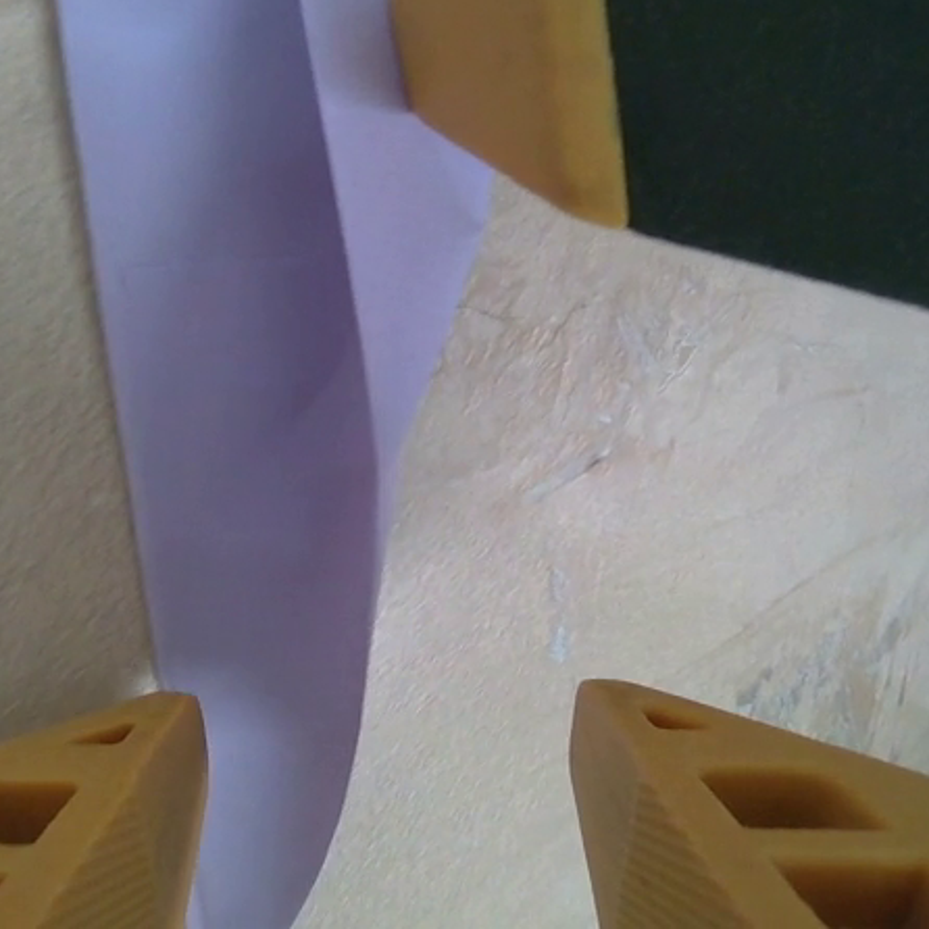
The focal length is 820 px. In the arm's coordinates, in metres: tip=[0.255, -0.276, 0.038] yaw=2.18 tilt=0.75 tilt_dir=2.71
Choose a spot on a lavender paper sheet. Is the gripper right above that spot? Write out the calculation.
Lavender paper sheet: pixel (284, 226)
Spot straight below the gripper: (275, 659)
Error right in the image: about 0.000 m
Error up in the image: about 0.057 m
Image right, in the arm's axes = (cos(yaw), sin(yaw)) = (cos(2.18), sin(2.18)) = (-0.572, 0.820)
Image up, in the arm's axes = (-sin(yaw), cos(yaw)) = (-0.820, -0.572)
Move = error right * image right + error up * image up = 0.000 * (-0.572, 0.820) + 0.057 * (-0.820, -0.572) = (-0.047, -0.033) m
Goal = tip + move = (0.255, -0.276) + (-0.047, -0.033) = (0.208, -0.309) m
Distance to move = sqrt((-0.047)^2 + (-0.033)^2) = 0.057 m
Lined up (within 0.02 m)? 0.057 >= 0.02, so no
